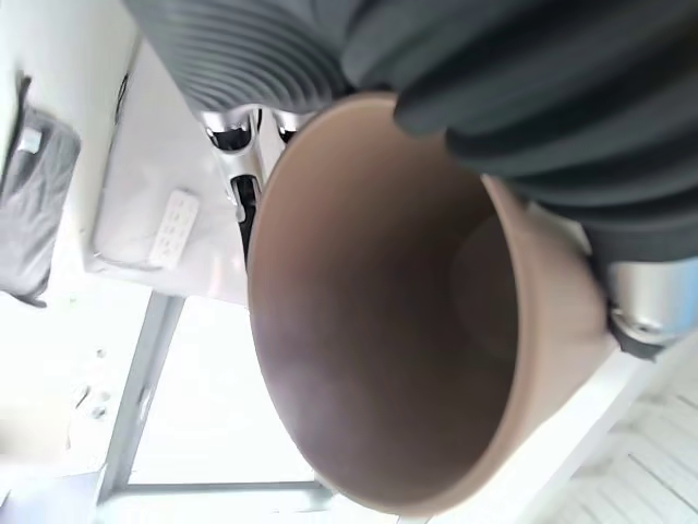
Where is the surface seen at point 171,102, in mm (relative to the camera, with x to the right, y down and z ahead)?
(-433, -429, 810)

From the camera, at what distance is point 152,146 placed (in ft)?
2.731

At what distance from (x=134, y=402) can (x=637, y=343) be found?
1819 millimetres

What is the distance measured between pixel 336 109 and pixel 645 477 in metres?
2.162

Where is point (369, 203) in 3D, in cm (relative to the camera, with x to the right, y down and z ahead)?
(0.5, -2.8, 11.9)

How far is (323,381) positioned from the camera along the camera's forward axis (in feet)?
0.380

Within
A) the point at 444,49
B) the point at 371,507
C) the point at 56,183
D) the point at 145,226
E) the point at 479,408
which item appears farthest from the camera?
the point at 145,226

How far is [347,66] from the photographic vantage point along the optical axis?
63 millimetres

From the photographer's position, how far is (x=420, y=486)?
8.5 centimetres

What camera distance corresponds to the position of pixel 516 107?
0.049 m

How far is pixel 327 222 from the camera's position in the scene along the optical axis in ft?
0.393

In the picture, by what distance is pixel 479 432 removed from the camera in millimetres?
101

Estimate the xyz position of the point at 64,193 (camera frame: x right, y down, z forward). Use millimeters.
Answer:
(-478, -147, 564)

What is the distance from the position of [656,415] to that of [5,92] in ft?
7.413

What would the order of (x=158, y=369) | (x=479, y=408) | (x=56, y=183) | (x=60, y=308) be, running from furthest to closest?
(x=158, y=369) > (x=60, y=308) > (x=56, y=183) > (x=479, y=408)

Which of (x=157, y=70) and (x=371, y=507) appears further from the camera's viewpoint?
(x=157, y=70)

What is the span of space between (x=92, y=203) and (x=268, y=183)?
2.950 ft

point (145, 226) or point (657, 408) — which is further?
point (657, 408)

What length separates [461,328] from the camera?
0.145 metres

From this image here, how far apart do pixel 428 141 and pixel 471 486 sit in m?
0.084

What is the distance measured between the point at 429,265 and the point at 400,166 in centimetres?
5.4

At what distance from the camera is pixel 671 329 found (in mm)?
78

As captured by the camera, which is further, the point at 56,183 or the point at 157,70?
the point at 157,70
